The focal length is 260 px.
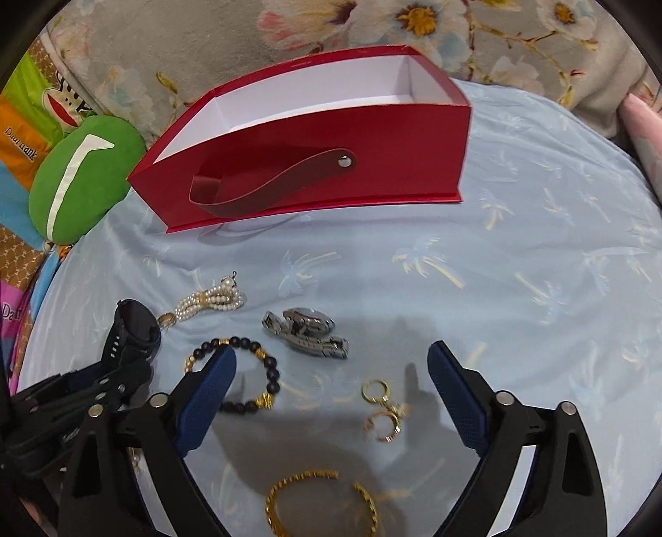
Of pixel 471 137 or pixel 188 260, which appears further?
pixel 471 137

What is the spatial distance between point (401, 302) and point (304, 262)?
7.7cm

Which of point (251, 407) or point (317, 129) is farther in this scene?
point (317, 129)

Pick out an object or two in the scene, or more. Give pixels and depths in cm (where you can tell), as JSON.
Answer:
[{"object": "red box", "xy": [315, 165], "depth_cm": 17.8}, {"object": "silver watch", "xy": [306, 331], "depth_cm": 14.7}, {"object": "pink pillow", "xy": [646, 136]}, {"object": "gold chain bracelet", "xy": [319, 500]}, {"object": "gold earrings", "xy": [396, 428], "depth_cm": 11.4}, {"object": "black bead bracelet", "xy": [248, 372]}]

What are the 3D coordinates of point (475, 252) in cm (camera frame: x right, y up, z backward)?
(10.5, 1.8, -16.8)

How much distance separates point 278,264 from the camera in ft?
0.64

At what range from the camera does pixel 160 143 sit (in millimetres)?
231

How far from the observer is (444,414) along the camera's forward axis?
11.3 cm

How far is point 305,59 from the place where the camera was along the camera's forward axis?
271 millimetres

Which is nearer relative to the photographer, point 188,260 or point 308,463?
point 308,463

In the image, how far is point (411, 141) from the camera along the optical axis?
6.22 inches

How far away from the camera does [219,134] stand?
13.60 inches

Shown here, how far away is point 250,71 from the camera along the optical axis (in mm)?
338

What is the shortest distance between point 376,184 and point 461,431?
0.600 feet

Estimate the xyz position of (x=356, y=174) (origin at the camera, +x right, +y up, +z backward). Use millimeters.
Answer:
(19, 81, -190)

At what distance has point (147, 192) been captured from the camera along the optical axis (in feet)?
0.68

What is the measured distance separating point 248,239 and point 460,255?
6.87 inches

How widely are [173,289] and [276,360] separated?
0.423ft
